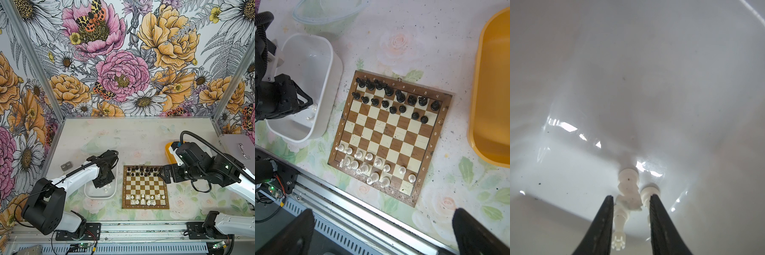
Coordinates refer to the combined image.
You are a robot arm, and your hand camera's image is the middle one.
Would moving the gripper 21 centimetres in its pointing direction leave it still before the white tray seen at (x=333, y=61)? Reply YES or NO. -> YES
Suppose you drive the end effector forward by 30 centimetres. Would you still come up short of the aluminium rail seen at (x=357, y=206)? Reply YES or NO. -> NO
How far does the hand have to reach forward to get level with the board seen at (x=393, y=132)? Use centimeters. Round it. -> 23 centimetres
